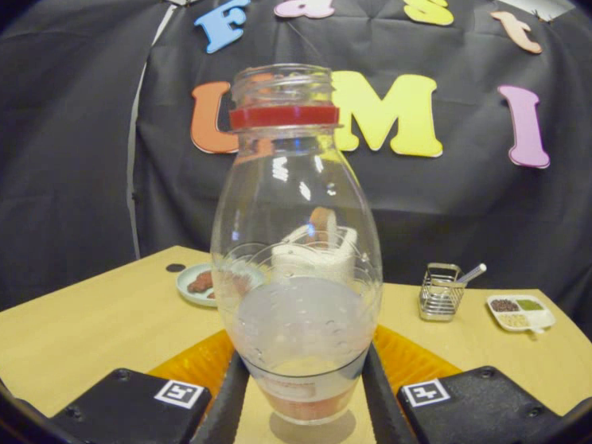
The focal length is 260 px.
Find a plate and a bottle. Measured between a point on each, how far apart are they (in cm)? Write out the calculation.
Plate: pixel (509, 319), depth ≈ 34.5 cm
Bottle: pixel (294, 231), depth ≈ 7.6 cm
Gap in the image plane ≈ 44.3 cm
Depth gap = 34.5 - 7.6 = 26.9 cm
Distance = √(gap in the image plane² + depth gap²) = √(44.3² + 26.9²) = 51.8 cm
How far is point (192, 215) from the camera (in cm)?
85.6
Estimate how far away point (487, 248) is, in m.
0.580
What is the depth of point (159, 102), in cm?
86.1
